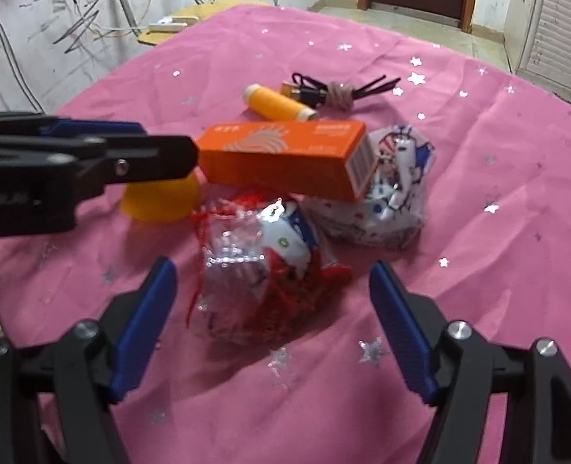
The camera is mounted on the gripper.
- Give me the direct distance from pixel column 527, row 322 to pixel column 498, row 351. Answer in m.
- 0.07 meters.
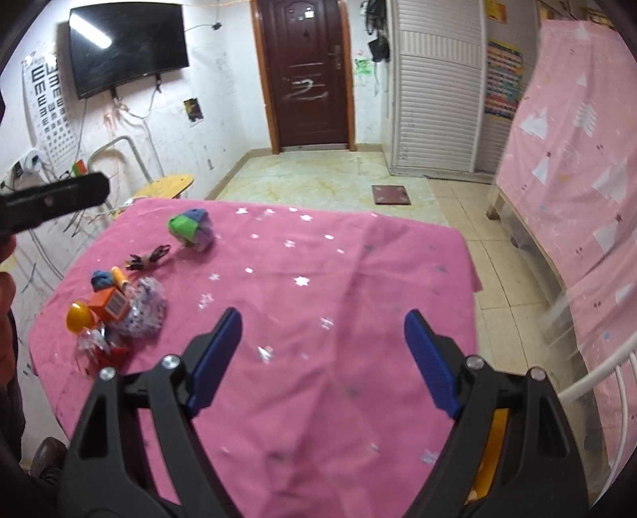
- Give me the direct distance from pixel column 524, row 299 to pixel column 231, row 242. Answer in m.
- 1.39 meters.
